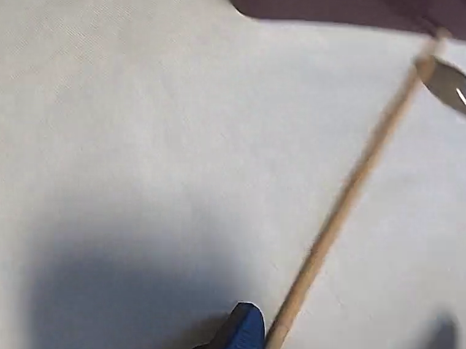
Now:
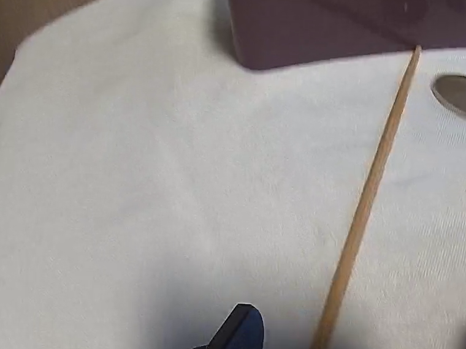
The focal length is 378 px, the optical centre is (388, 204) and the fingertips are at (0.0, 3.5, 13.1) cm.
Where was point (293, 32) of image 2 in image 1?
out of view
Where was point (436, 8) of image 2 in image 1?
out of view
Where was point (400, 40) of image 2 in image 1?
[416, 20]
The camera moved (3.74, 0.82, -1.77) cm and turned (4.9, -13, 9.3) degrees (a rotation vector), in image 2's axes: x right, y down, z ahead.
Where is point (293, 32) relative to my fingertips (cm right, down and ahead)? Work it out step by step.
In image 1: out of view, so can't triangulate
Estimated depth ≈ 19.2 cm
Right of the camera ≈ -5.4 cm
Down from the camera ≈ -9.7 cm
From the fingertips = (right, down, depth) - fingertips = (-5.4, -9.7, 19.2) - (0.0, 3.5, 13.1) = (-5.4, -13.2, 6.1) cm
Would closing now pinch that exact spot? no
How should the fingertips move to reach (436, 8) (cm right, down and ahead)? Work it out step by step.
In image 1: out of view, so can't triangulate
Estimated depth ≈ 20.9 cm
Right of the camera ≈ 2.9 cm
Down from the camera ≈ -12.1 cm
From the fingertips = (right, down, depth) - fingertips = (2.9, -12.1, 20.9) - (0.0, 3.5, 13.1) = (2.9, -15.6, 7.8) cm
Would closing now pinch that exact spot? no
